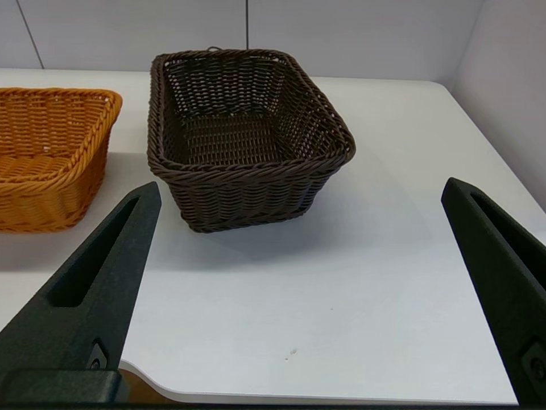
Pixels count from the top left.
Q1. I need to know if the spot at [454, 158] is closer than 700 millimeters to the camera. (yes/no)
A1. yes

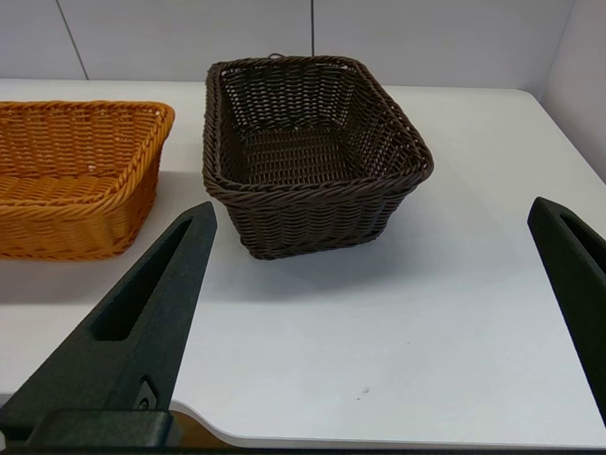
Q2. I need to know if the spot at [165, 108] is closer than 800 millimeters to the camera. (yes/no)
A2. yes

